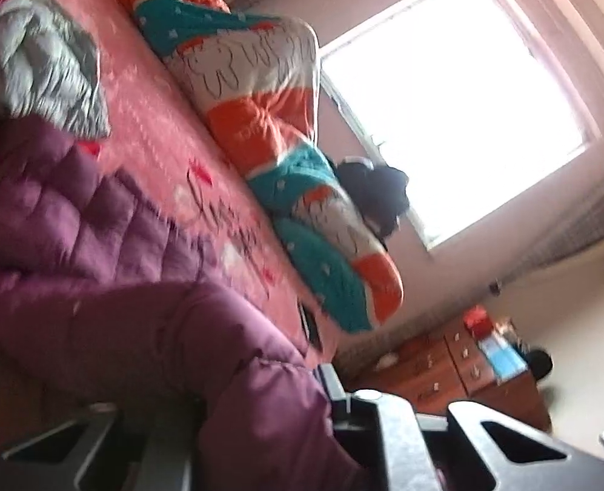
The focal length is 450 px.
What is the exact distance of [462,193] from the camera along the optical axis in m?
2.408

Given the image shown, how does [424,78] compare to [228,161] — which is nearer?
[228,161]

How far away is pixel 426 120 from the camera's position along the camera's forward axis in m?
2.407

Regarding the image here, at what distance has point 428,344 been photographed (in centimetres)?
219.4

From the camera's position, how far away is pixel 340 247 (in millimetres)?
1169

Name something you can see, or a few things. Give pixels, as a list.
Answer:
- bright window [447,100]

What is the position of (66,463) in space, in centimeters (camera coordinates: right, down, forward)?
(-4.0, 3.7, 6.4)

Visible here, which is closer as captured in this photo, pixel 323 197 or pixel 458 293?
pixel 323 197

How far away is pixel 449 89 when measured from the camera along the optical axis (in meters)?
2.365

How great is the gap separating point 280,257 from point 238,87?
1.555 feet

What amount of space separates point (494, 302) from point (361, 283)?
1433 mm

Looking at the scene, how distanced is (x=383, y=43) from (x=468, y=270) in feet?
4.431

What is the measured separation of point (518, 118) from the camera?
2.317 metres

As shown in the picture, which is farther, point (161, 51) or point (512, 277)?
point (512, 277)

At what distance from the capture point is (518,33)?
2261 millimetres

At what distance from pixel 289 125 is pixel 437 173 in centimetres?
128.3

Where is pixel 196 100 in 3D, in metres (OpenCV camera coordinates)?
(-0.275, -0.385, 1.136)

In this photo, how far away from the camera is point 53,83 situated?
16.69 inches
